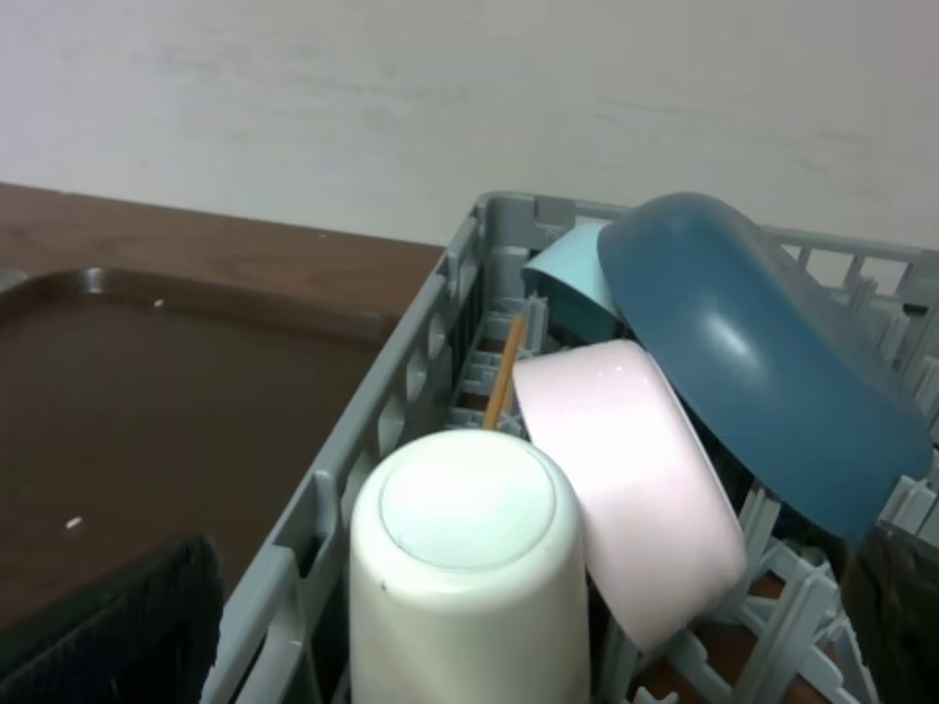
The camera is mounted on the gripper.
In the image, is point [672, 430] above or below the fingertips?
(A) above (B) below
A
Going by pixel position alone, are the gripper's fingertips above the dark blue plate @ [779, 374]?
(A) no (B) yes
A
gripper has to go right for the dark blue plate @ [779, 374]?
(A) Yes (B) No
A
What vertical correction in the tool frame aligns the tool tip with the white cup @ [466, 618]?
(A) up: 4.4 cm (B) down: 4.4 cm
B
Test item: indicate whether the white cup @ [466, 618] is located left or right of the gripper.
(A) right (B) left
B
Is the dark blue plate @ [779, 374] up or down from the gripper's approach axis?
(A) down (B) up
A
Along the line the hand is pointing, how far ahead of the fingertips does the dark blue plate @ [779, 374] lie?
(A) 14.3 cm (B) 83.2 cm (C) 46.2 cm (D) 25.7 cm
A
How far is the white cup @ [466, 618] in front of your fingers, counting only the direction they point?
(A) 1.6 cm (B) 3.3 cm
B
